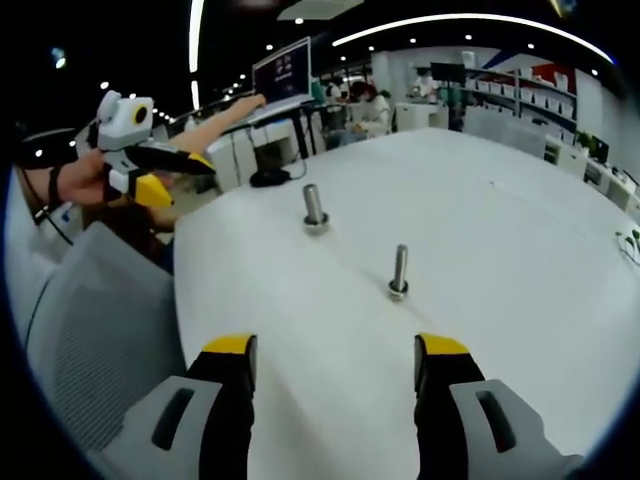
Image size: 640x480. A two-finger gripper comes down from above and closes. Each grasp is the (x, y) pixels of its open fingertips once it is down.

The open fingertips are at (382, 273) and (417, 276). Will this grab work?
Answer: Yes

